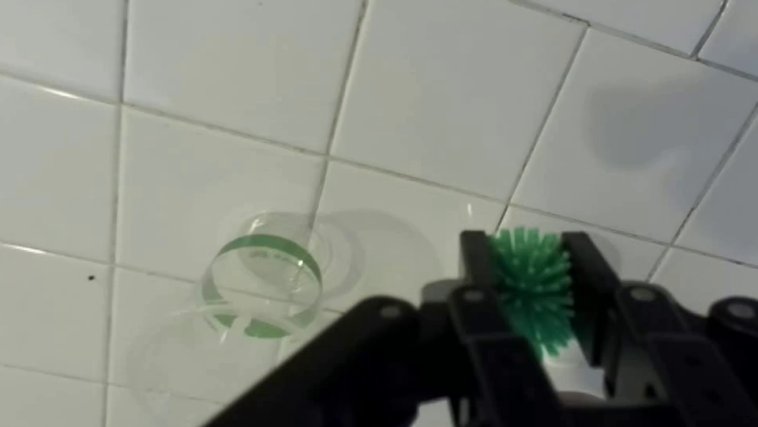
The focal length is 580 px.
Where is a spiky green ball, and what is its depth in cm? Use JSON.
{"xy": [531, 257], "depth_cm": 15.9}
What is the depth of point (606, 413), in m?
0.09
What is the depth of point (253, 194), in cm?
34.0
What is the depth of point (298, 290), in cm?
34.3
